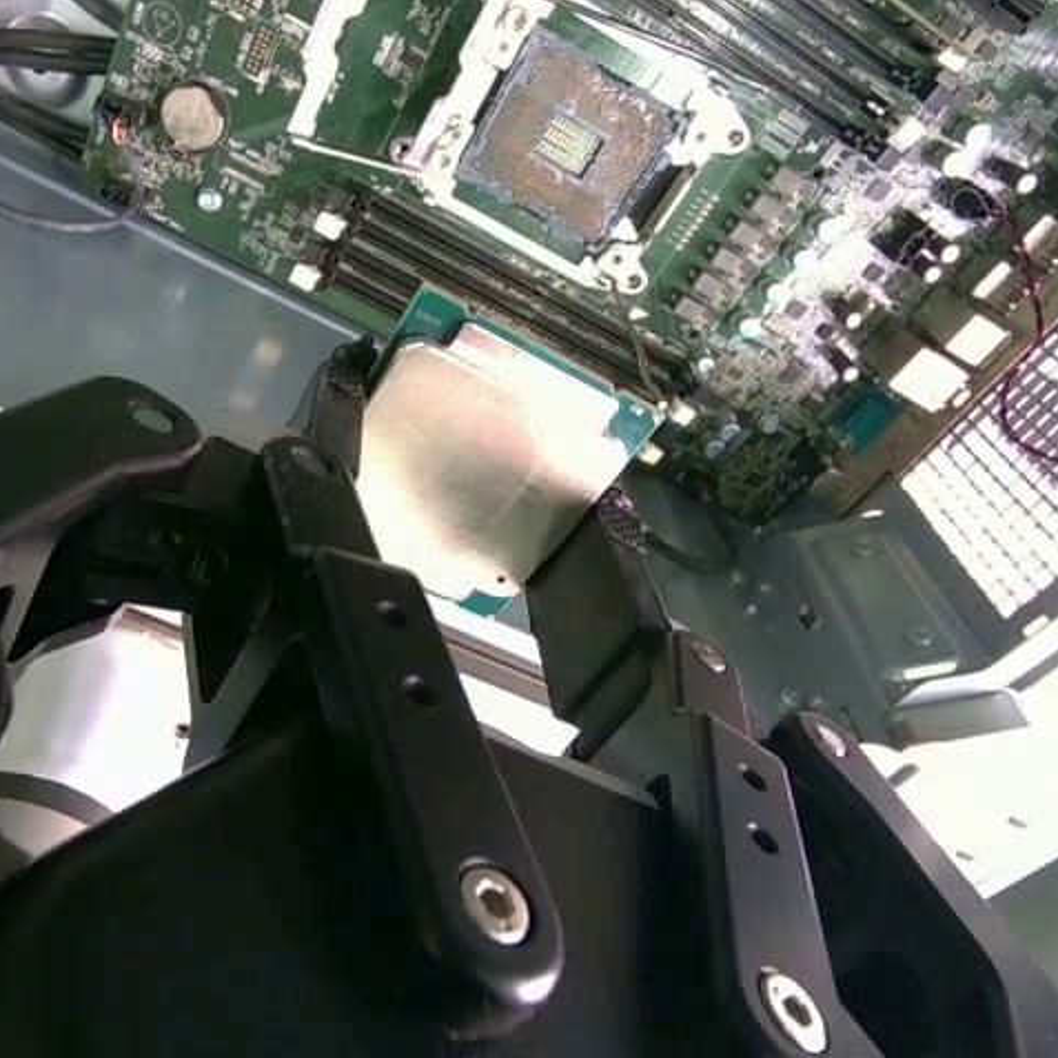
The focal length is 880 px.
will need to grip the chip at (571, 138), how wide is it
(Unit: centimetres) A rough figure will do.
6
